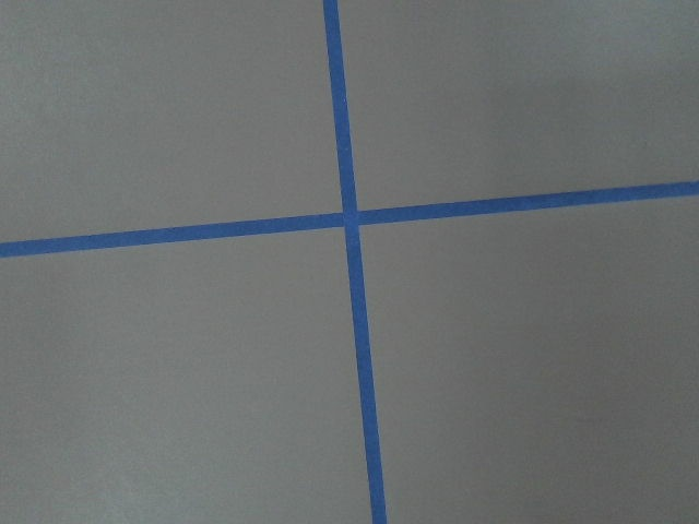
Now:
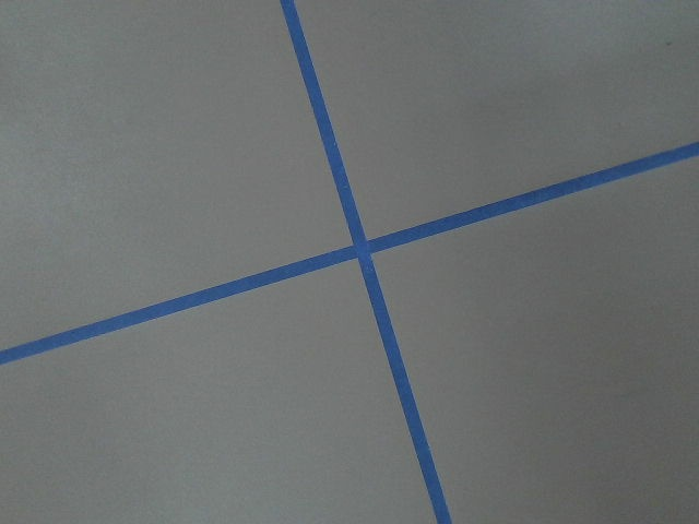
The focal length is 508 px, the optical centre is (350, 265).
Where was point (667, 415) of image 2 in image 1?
[692, 412]
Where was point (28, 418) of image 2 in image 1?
[22, 275]
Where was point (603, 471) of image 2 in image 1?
[611, 453]
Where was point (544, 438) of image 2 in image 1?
[560, 408]
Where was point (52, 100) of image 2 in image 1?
out of view
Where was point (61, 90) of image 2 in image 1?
out of view
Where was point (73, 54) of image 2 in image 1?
out of view
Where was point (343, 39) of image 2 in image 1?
out of view
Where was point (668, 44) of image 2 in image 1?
out of view
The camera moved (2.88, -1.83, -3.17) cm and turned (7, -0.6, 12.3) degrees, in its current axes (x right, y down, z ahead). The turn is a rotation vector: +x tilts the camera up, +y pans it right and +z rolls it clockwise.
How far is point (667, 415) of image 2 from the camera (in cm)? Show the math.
Match in image 1: (692, 412)
Lens distortion: small
Without the rotation = (692, 412) rotated by (-7, 0.6, -12.3) degrees = (743, 401)
Shift in x = 743 − 667 = 76 px
Pixels from centre = 743 − 350 = 393 px
Depth = (focal length × move right − pixels from centre × move ahead) / shift = (508 × 2.88 − 393 × (-3.17)) / 76 = (1463.04 − (-1245.81)) / 76 = 2708.85 / 76 = 35.6 cm
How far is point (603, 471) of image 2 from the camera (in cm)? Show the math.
Match in image 1: (611, 453)
Lens distortion: small
Without the rotation = (611, 453) rotated by (-7, 0.6, -12.3) degrees = (673, 463)
Shift in x = 673 − 603 = 70 px
Pixels from centre = 673 − 350 = 323 px
Depth = (focal length × move right − pixels from centre × move ahead) / shift = (508 × 2.88 − 323 × (-3.17)) / 70 = (1463.04 − (-1023.91)) / 70 = 2486.95 / 70 = 35.5 cm
